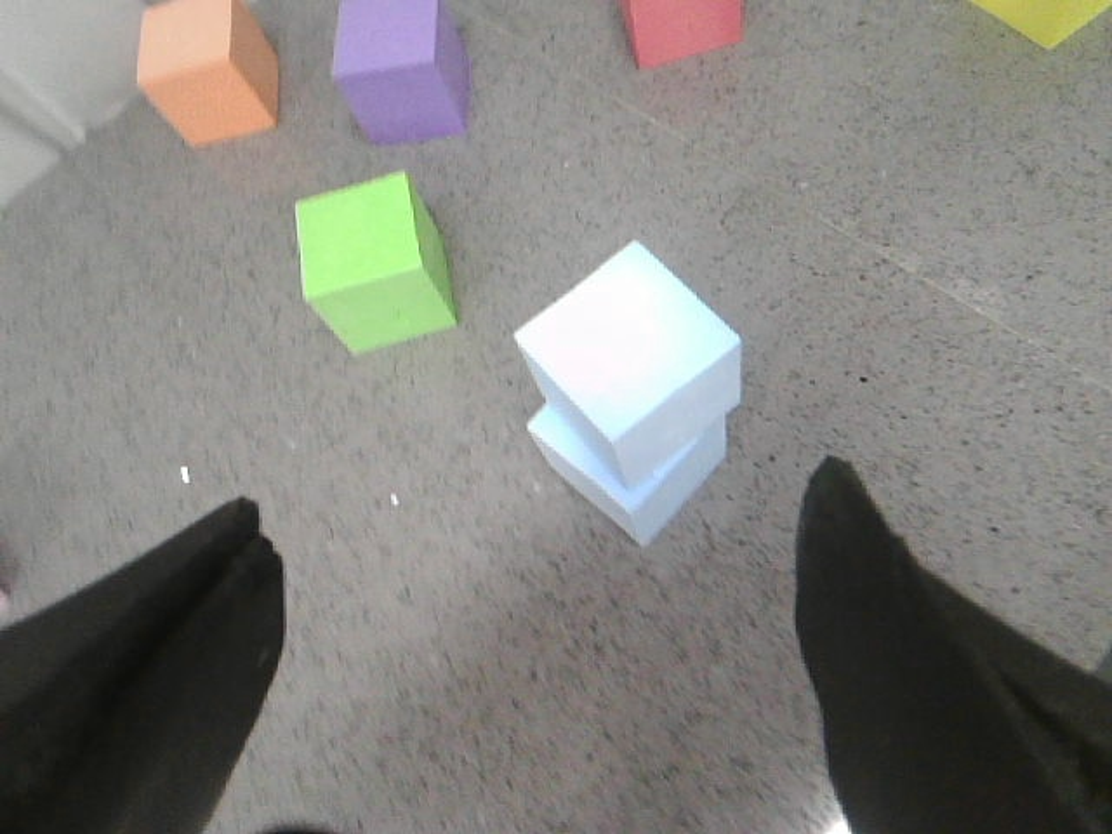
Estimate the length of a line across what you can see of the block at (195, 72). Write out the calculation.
True size ≈ 8.5 cm
Edge pixels: (138, 72), (278, 72)
Size in the image = 278 - 138 = 140 px
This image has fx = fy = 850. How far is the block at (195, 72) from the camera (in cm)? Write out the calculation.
Depth = focal length · true size / size in the image = 850 · 8.5 / 140 = 51.6 cm
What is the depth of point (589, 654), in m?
0.38
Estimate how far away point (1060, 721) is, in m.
0.07
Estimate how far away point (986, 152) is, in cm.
44.5
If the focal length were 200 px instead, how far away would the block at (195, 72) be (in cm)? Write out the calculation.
Depth = focal length · true size / size in the image = 200 · 8.5 / 140 = 12.1 cm
